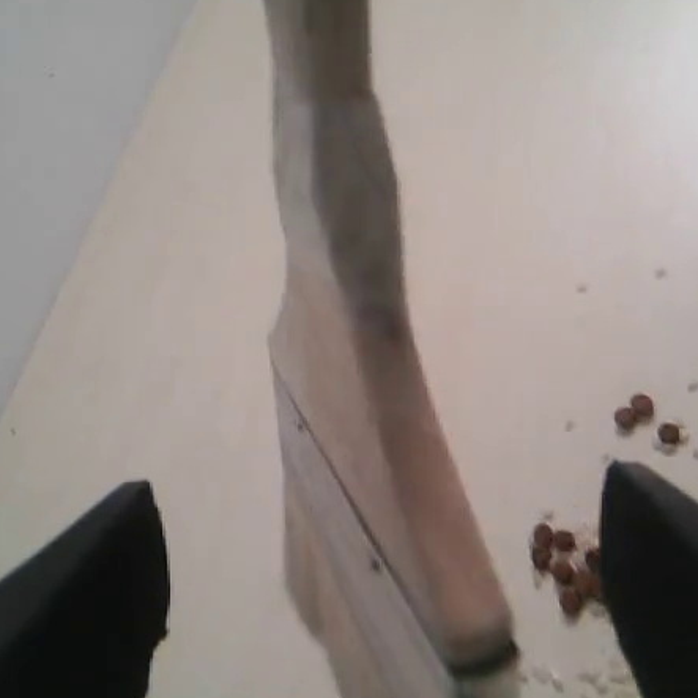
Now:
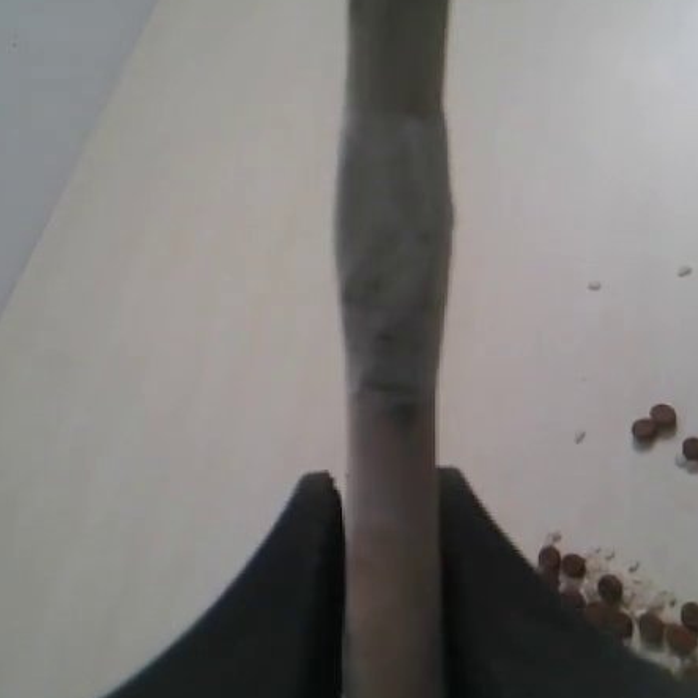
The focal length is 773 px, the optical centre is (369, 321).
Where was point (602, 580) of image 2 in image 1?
[589, 552]
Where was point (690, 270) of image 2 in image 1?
[666, 272]
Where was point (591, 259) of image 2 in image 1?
[578, 264]
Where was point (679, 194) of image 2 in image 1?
[656, 203]
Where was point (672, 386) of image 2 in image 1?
[648, 378]
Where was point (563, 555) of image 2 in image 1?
[554, 531]
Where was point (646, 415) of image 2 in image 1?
[627, 404]
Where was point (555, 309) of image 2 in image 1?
[545, 311]
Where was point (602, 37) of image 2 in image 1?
[587, 56]
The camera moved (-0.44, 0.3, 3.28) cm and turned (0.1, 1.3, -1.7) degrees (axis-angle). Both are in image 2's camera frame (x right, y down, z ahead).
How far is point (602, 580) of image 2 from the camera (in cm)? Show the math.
Same point in image 1: (589, 552)
Lens distortion: small
Corrected for the turn = (589, 552) rotated by (-0.1, -1.3, 1.7) degrees = (563, 558)
Disparity in x = 563 - 602 = -39 px
Pixels from centre = 563 - 369 = 194 px
Depth = (focal length * move right - pixels from centre * move ahead) / disparity = (773 * (-0.44) - 194 * 3.28) / (-39) = (-340.12 - 636.32) / (-39) = -976.44 / (-39) = 25.0 cm
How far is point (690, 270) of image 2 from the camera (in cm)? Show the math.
Same point in image 1: (666, 272)
Lens distortion: small
Corrected for the turn = (666, 272) rotated by (-0.1, -1.3, 1.7) degrees = (647, 282)
Disparity in x = 647 - 690 = -43 px
Pixels from centre = 647 - 369 = 278 px
Depth = (focal length * move right - pixels from centre * move ahead) / disparity = (773 * (-0.44) - 278 * 3.28) / (-43) = (-340.12 - 911.84) / (-43) = -1251.96 / (-43) = 29.1 cm
